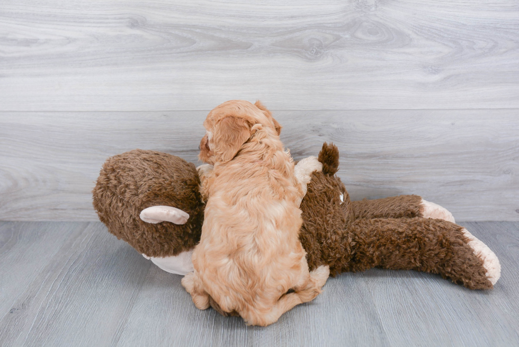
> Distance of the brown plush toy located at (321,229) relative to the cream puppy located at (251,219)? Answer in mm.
That's roughly 145 mm.
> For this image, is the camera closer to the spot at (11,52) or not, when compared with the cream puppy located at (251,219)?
no
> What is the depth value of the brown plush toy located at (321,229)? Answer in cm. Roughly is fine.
Its depth is about 61 cm.
